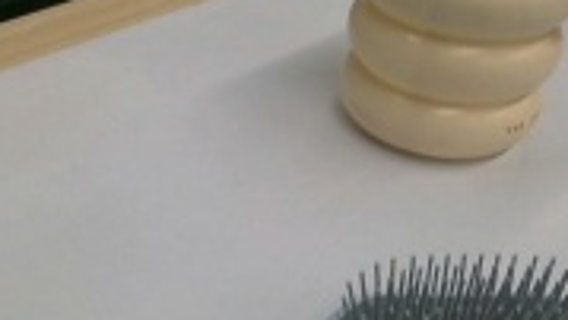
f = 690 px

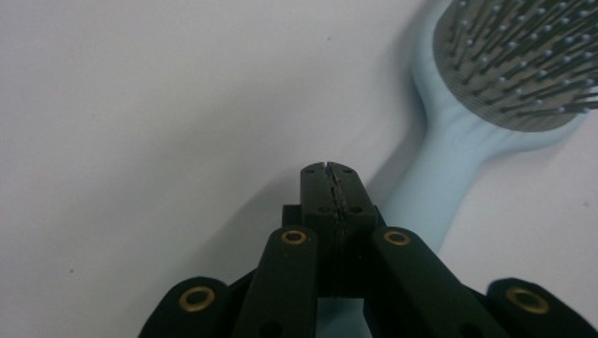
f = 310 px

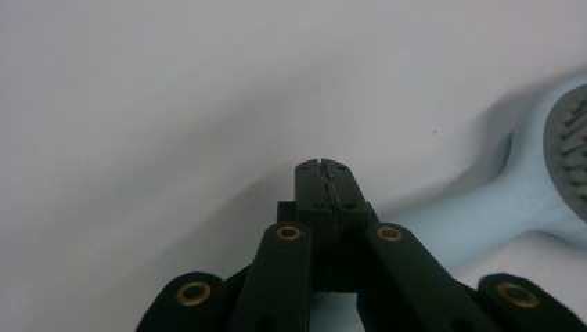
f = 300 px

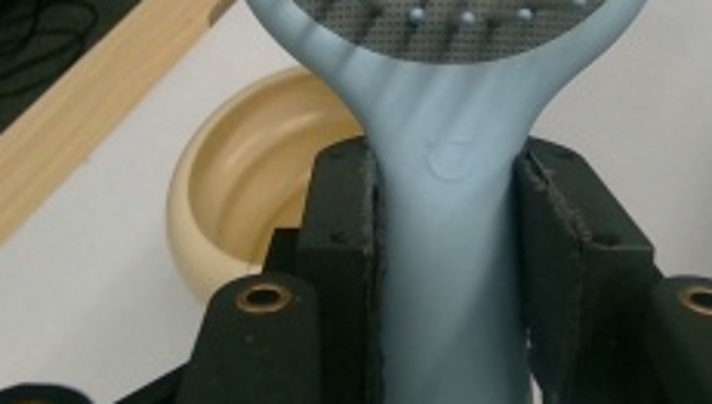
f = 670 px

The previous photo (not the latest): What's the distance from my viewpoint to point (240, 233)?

120 mm

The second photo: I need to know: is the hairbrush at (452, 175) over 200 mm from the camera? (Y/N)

N

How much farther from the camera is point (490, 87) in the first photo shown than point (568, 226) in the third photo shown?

209 mm

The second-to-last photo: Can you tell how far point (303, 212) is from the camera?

79 mm

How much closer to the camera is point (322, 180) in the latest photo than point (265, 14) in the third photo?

65 mm

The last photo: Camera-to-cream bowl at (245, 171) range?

245 mm

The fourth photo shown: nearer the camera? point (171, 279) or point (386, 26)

point (386, 26)

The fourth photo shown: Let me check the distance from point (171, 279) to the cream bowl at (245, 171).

103 mm

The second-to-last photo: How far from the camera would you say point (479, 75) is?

145 mm

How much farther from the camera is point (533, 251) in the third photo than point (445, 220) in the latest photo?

28 mm

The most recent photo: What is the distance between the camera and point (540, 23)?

91 mm

